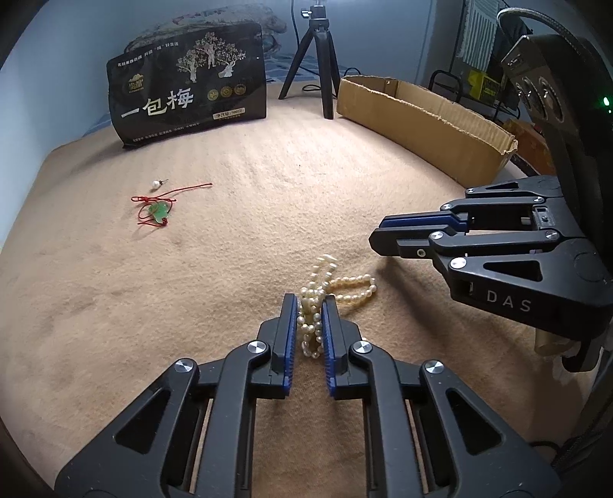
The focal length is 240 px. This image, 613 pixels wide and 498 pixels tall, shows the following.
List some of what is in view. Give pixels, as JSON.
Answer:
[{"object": "cream pearl necklace", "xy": [346, 287]}, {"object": "red cord", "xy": [167, 200]}]

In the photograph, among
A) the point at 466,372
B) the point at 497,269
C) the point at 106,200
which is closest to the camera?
the point at 497,269

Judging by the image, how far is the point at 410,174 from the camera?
0.230 m

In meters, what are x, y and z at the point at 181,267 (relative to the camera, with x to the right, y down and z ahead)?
(-0.086, 0.017, 0.144)

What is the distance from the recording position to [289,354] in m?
0.078

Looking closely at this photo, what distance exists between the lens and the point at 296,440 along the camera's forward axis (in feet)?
0.280

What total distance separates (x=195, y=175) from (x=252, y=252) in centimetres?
11.8

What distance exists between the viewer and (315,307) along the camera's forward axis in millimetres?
121

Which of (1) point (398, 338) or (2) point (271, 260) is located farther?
(2) point (271, 260)

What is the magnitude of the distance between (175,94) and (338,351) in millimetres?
352

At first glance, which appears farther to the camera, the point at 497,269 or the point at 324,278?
the point at 324,278

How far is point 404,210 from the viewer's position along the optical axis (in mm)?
191

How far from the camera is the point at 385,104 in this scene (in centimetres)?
24.8

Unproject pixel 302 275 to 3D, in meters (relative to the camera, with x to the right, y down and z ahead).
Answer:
(-0.003, 0.021, 0.146)

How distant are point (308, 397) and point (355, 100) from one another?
34.1 centimetres

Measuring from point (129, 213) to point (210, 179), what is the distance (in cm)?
8.7

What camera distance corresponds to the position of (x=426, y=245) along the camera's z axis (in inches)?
4.49

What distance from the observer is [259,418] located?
92 mm
